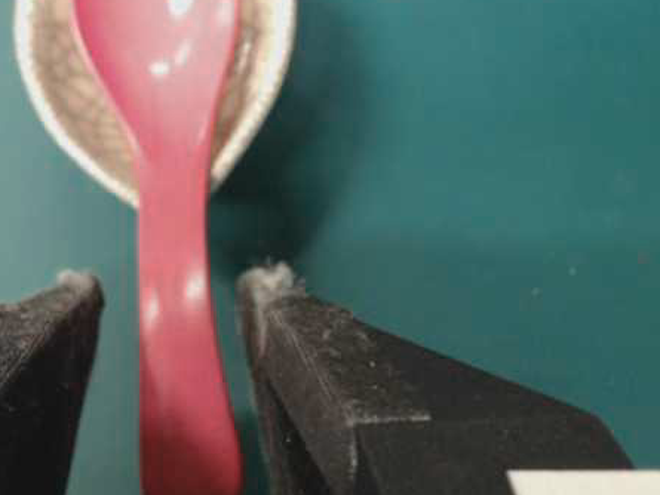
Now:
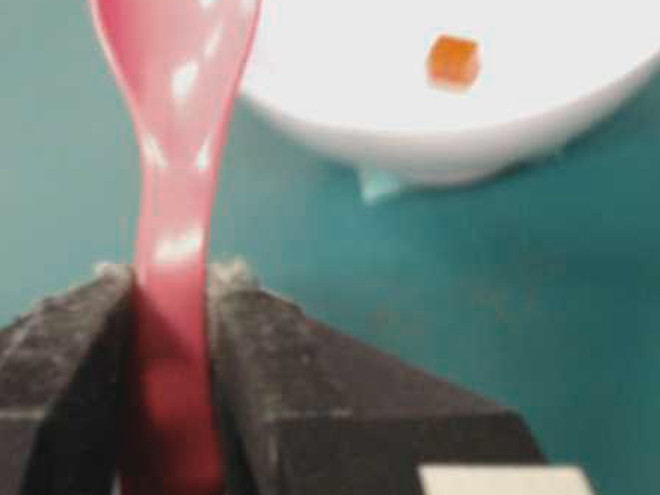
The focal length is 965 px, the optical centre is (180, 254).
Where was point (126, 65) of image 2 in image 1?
moved
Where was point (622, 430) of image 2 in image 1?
[606, 68]
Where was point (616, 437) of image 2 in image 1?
[599, 75]
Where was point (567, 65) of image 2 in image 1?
out of view
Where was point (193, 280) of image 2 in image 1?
moved
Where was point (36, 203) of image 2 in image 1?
out of view
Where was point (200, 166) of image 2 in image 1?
moved
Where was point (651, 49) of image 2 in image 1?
out of view
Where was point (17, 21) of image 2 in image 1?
out of view
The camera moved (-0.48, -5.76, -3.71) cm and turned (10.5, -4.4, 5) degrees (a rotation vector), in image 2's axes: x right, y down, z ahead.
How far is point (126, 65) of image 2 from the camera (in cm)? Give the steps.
Match in image 1: it moved, so can't triangulate
Estimated depth ≈ 16.9 cm
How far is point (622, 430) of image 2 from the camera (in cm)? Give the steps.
Match in image 1: (606, 68)
Lens distortion: small
With the camera's turn undone = (606, 68) rotated by (-10.5, 4.4, -5) degrees = (677, 203)
Shift in y = 203 - 430 = -227 px
Pixels from centre = 203 - 254 = -51 px
Depth = (focal length · move down - pixels from centre · move ahead) / shift = (965 · (-5.76) - (-51) · (-3.71)) / (-227) = (-5558.4 - 189.21) / (-227) = -5747.61 / (-227) = 25.3 cm
